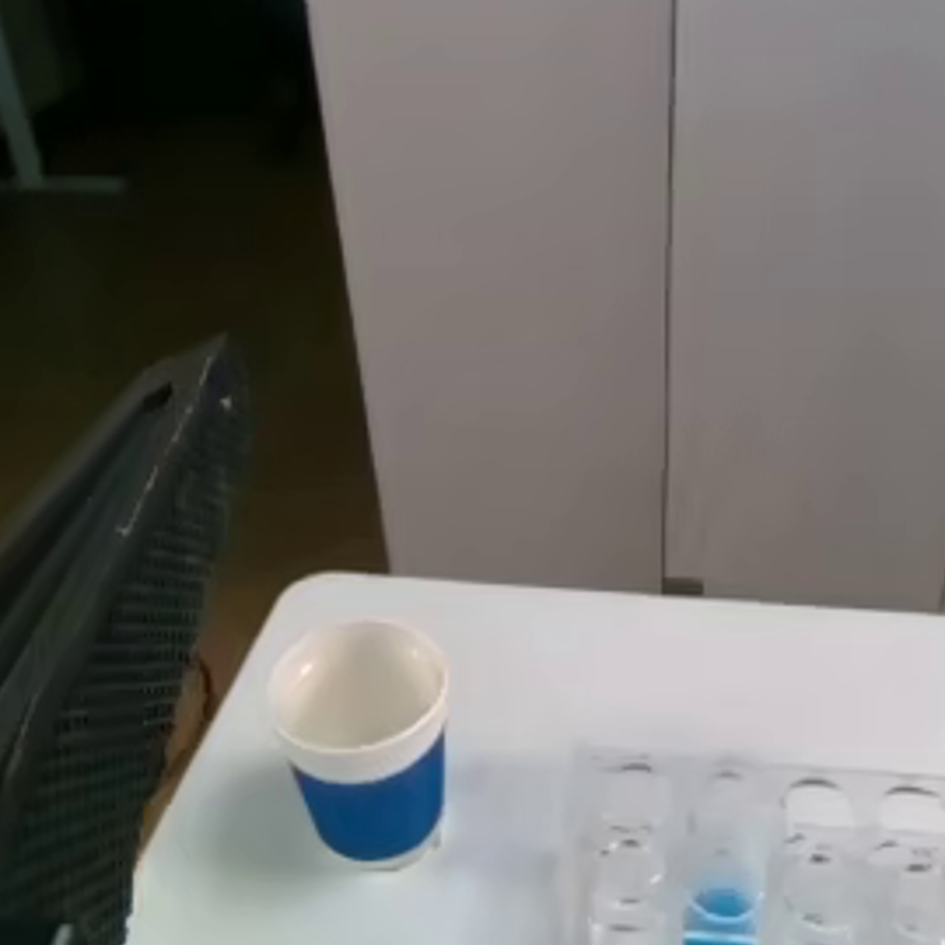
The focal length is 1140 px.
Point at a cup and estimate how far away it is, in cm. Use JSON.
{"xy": [362, 677], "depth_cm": 50.4}
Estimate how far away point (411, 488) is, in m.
1.396
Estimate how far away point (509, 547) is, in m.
1.519
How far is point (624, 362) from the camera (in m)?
1.443
